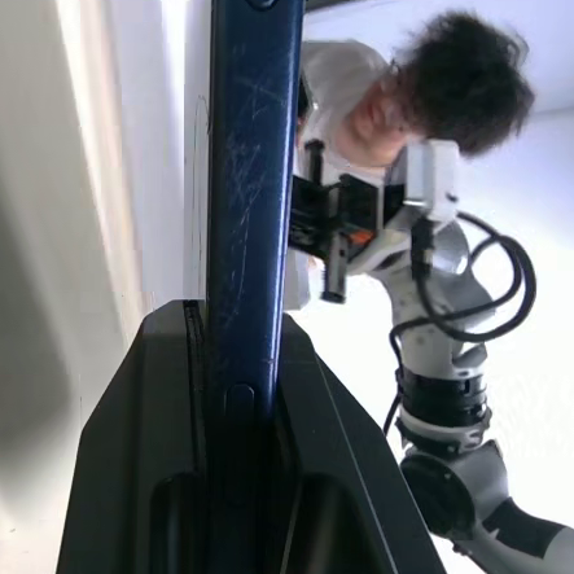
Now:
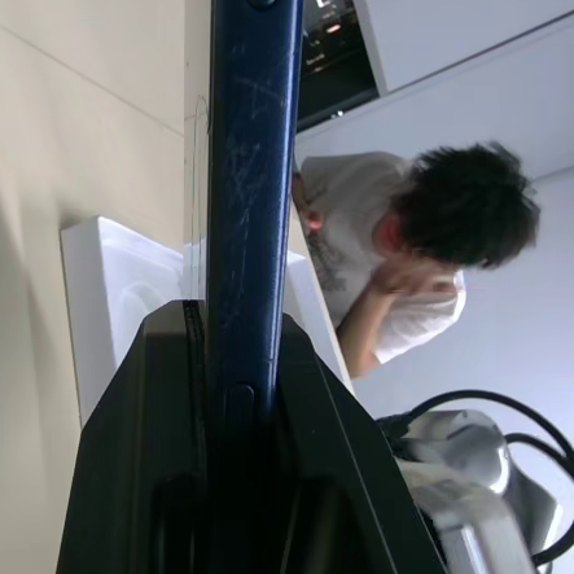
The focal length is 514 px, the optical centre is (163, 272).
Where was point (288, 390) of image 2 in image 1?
on the gripper
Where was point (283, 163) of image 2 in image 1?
on the gripper
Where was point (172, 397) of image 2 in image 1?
on the gripper
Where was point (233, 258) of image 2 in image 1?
on the gripper
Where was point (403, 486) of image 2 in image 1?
on the gripper
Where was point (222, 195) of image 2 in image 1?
on the gripper
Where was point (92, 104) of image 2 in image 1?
out of view
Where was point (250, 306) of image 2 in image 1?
on the gripper
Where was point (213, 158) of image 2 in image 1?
on the gripper
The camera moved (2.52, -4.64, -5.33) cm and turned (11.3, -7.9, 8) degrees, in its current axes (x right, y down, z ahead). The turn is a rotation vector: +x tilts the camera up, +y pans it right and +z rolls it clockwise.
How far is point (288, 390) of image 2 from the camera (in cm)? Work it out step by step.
Same point in image 1: it moves with the camera, so can't triangulate
Depth ≈ 6.8 cm
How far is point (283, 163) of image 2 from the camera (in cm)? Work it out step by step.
Same point in image 1: it moves with the camera, so can't triangulate
Depth ≈ 6.2 cm
